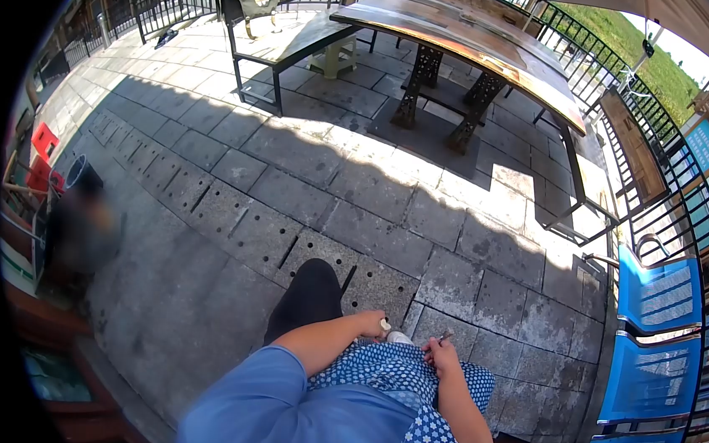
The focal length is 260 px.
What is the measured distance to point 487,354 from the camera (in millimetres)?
1058

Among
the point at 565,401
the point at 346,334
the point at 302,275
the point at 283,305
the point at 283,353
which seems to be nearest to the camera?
the point at 283,353

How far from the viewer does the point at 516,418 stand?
3.002ft

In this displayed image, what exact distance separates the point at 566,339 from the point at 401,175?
5.186 ft

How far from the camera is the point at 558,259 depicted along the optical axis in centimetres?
139.0

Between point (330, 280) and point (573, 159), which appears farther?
point (573, 159)

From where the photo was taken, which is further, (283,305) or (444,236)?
(444,236)

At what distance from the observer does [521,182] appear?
162.8 centimetres

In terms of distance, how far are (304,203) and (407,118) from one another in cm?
84.8

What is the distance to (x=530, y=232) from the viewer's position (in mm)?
1437

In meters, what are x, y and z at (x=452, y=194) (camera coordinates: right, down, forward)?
(0.573, -0.161, 1.438)

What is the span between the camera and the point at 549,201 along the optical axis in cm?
161.5

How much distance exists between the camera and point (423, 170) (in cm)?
150.9

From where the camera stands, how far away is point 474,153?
1.634 m

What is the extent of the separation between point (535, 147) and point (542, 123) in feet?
2.051

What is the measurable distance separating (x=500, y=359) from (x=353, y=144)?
1.497 meters

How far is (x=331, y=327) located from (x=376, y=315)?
18.6 cm

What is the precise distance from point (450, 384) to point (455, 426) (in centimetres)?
11.8

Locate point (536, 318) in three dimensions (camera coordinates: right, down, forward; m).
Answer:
(1.063, 0.587, 1.176)

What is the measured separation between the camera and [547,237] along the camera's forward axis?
1.450m

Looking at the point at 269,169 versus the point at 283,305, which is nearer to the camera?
the point at 283,305

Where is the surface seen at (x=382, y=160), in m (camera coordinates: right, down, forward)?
(0.158, -0.362, 1.493)

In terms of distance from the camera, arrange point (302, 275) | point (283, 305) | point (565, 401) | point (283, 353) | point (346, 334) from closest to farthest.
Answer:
point (283, 353)
point (346, 334)
point (283, 305)
point (302, 275)
point (565, 401)
